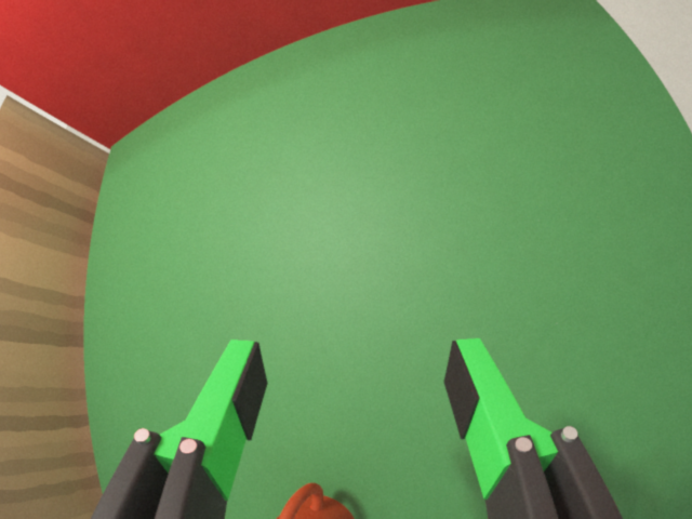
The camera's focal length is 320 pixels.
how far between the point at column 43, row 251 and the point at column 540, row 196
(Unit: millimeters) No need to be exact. 752
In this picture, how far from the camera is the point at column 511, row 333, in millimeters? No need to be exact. 232
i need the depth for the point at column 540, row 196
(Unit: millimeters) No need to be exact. 247
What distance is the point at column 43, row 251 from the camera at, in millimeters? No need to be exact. 414
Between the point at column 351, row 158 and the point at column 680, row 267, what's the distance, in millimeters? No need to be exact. 348
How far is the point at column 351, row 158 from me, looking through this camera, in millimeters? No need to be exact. 319
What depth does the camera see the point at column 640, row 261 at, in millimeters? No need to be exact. 201
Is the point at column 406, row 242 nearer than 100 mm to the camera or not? No.
